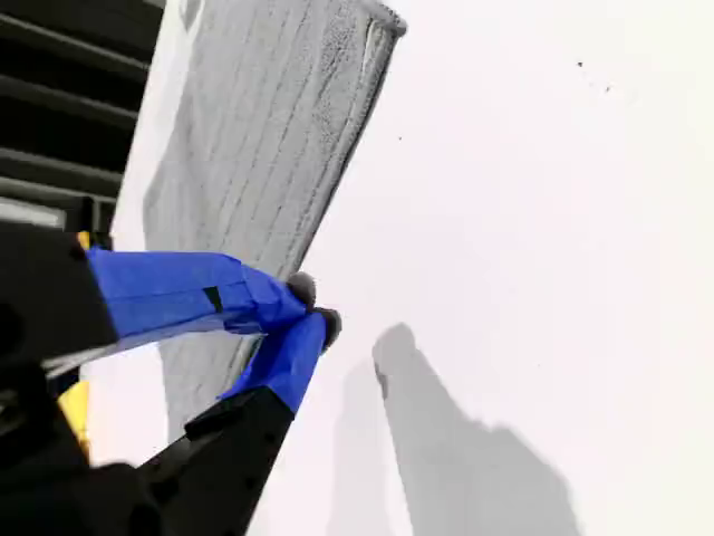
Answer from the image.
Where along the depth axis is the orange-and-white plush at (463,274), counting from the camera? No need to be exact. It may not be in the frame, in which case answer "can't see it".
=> can't see it
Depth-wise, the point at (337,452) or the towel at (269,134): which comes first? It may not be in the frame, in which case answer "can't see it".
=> It looks like the point at (337,452) is nearer.
